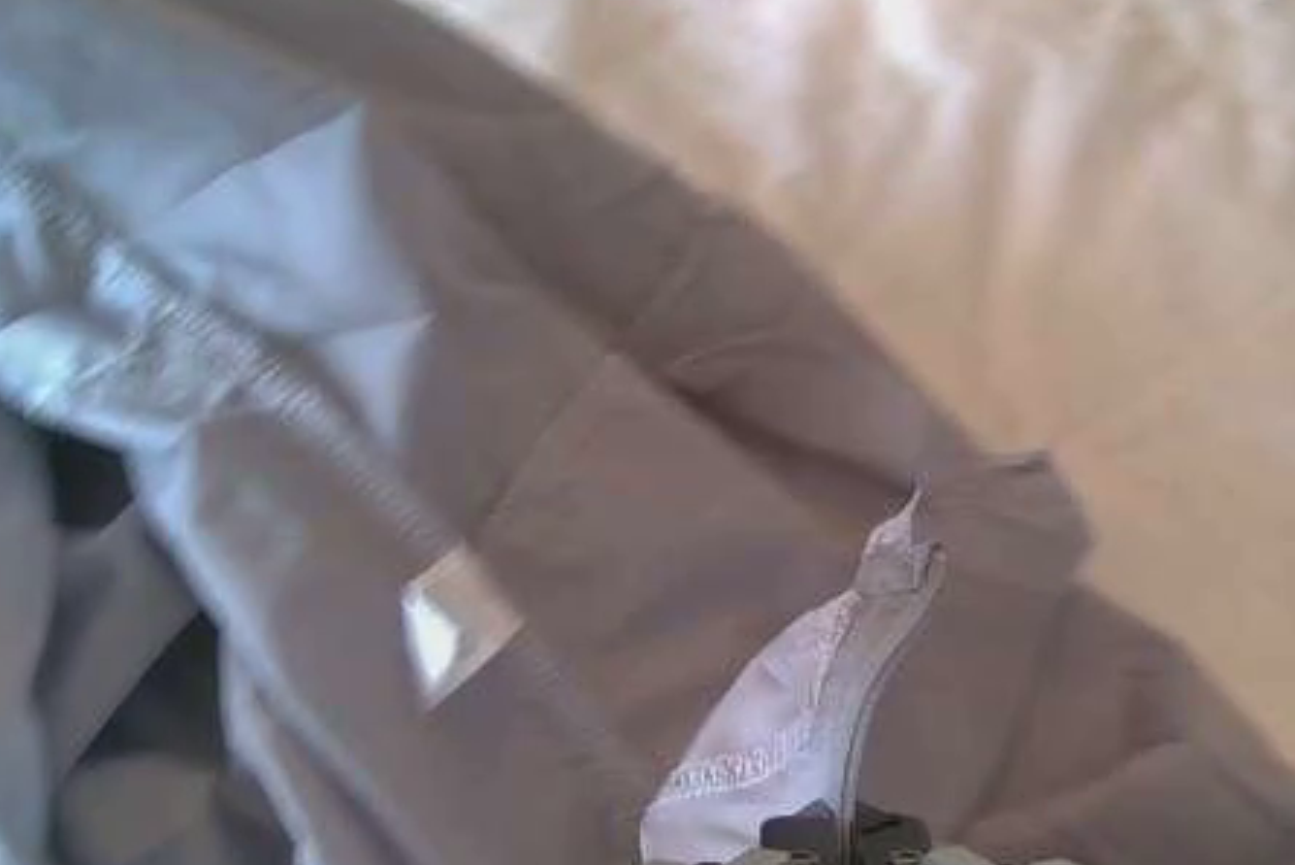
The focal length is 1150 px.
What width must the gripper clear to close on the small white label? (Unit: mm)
About 25 millimetres.

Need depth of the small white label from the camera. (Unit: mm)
274 millimetres.

